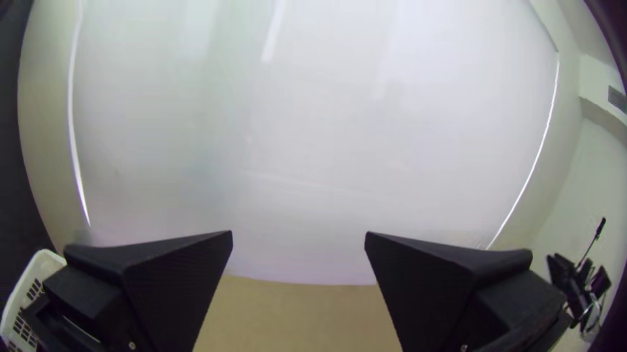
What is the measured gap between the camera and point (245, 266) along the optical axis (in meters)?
0.678

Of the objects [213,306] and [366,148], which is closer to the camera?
[213,306]

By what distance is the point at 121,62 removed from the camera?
14.93 inches

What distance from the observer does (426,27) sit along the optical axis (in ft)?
1.307

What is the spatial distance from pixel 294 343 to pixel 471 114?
778 mm

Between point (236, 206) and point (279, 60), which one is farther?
point (236, 206)

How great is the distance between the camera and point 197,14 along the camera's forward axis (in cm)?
36.3

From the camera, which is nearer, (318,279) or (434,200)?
(434,200)

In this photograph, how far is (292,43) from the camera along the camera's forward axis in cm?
41.7

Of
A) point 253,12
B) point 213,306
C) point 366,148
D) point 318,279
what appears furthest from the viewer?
point 318,279

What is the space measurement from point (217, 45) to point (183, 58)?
83 mm

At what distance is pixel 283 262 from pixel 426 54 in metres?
0.726

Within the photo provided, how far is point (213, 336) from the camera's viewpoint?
1.229ft

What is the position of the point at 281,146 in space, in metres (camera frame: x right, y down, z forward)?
(-0.038, -0.077, 0.518)

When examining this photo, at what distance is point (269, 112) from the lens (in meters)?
0.481

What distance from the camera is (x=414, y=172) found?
22.65 inches

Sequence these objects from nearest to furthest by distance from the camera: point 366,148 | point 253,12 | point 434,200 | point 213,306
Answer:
point 253,12
point 213,306
point 366,148
point 434,200

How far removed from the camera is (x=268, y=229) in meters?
0.619

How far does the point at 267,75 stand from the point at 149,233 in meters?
0.598

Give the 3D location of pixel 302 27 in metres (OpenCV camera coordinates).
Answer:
(0.010, -0.327, 0.403)

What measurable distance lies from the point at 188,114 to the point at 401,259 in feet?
1.705

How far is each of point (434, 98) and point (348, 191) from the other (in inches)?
13.69

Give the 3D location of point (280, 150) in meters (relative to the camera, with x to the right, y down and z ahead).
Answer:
(-0.040, -0.069, 0.524)
